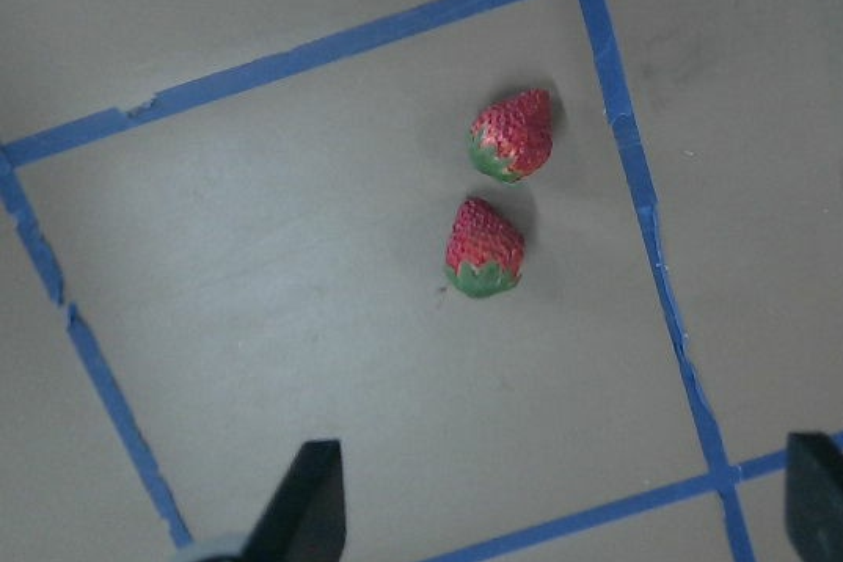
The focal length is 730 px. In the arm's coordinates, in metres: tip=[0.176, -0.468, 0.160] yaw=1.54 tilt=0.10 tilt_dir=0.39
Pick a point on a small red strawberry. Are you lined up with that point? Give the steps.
Small red strawberry: pixel (487, 244)
Going straight down, the gripper lands at: (524, 272)
Offset right in the image ≈ -0.014 m
Offset up in the image ≈ 0.015 m
Image right, in the arm's axes = (cos(yaw), sin(yaw)) = (cos(1.54), sin(1.54)) = (0.031, 1.000)
Image up, in the arm's axes = (-sin(yaw), cos(yaw)) = (-1.000, 0.031)
Move = offset right × image right + offset up × image up = -0.014 × (0.031, 1.000) + 0.015 × (-1.000, 0.031) = (-0.015, -0.014) m
Goal = tip + move = (0.176, -0.468) + (-0.015, -0.014) = (0.161, -0.482) m
Length of the move = √((-0.015)² + (-0.014)²) = 0.021 m
Lined up (within 0.02 m)? 0.021 ≥ 0.02, so no
